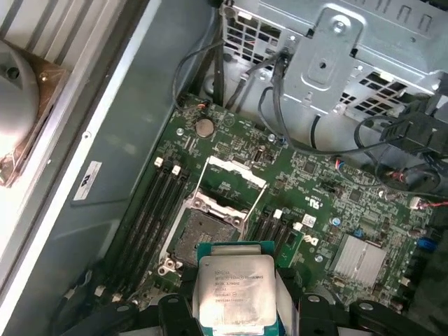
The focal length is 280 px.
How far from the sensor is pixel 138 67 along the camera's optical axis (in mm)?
197

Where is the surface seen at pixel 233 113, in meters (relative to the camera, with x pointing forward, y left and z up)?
(0.308, -0.012, 0.064)

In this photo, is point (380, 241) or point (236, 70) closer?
point (380, 241)

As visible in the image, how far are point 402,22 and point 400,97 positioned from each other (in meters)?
0.06

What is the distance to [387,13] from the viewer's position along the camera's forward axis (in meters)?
0.23

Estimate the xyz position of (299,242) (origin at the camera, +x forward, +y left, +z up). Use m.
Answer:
(0.295, -0.083, -0.076)

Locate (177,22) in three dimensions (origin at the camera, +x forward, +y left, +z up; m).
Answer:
(0.225, 0.036, 0.122)

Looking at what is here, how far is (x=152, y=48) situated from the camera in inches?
8.00

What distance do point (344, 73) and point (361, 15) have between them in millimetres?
51

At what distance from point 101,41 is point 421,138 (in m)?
0.36

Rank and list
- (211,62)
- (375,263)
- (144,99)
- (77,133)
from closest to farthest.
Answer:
(77,133) < (144,99) < (375,263) < (211,62)

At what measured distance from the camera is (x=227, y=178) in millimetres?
304

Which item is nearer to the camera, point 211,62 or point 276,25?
point 276,25

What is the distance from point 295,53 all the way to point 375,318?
198 mm

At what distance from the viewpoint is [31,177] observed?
332mm

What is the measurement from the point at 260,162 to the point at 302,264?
118 mm

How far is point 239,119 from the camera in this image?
1.010 ft

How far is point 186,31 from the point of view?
250 millimetres

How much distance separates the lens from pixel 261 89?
324 mm

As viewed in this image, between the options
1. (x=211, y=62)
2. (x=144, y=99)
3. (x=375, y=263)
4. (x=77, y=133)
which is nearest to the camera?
(x=77, y=133)

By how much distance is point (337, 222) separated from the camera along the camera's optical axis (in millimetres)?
292

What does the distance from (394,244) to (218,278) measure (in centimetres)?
23.8

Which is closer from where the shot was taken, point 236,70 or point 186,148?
point 186,148
